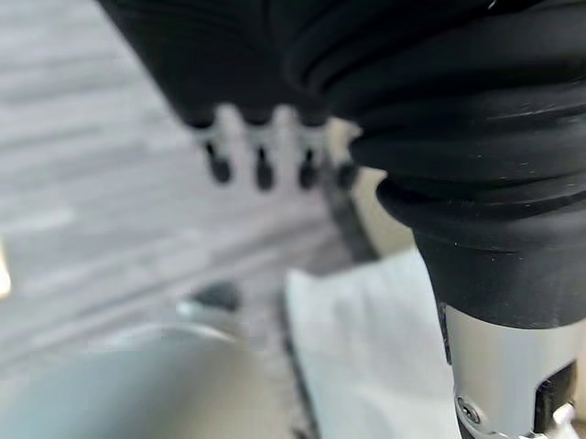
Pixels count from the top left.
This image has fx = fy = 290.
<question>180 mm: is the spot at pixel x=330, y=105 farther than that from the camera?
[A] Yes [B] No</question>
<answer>[B] No</answer>
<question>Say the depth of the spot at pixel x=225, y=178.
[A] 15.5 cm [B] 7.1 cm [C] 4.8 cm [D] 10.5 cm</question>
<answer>[A] 15.5 cm</answer>
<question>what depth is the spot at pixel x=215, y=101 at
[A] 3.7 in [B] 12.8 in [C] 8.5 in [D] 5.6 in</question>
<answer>[A] 3.7 in</answer>
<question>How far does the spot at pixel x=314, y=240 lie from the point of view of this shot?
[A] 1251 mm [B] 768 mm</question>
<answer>[B] 768 mm</answer>
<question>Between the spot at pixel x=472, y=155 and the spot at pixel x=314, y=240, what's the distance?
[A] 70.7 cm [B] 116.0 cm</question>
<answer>[A] 70.7 cm</answer>
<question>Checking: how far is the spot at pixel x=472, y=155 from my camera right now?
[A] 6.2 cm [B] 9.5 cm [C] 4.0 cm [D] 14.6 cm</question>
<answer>[A] 6.2 cm</answer>
